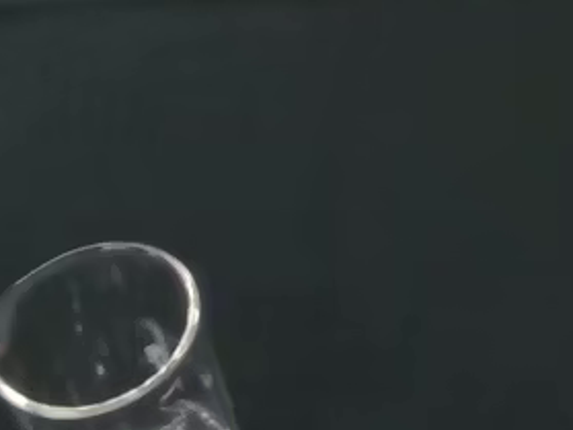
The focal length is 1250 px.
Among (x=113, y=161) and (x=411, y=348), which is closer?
(x=411, y=348)

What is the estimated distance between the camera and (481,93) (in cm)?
59.1

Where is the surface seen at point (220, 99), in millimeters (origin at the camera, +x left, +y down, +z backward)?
(32, -56, -618)

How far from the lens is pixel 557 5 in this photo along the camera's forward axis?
62.7 cm

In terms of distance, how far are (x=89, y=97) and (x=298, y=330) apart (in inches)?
7.43

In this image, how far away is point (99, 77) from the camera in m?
0.64

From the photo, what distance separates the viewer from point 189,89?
626 millimetres

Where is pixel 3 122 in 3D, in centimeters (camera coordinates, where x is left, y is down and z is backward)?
(13.6, -4.6, -63.1)

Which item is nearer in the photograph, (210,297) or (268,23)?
(210,297)

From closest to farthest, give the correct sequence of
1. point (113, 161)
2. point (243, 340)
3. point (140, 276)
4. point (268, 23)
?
1. point (140, 276)
2. point (243, 340)
3. point (113, 161)
4. point (268, 23)

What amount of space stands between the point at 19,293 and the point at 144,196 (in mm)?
156

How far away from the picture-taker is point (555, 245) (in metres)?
0.52

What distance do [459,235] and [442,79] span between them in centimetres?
10.2

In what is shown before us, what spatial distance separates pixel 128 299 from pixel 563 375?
167mm

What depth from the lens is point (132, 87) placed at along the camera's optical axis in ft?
2.08

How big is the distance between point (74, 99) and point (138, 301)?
8.84 inches

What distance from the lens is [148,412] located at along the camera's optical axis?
398mm

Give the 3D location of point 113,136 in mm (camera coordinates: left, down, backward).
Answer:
(82, -38, -611)

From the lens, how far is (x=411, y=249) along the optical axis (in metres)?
0.53

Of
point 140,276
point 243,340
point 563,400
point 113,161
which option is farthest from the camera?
point 113,161

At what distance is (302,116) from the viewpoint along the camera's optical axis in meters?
0.60

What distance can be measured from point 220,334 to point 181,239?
5.8cm
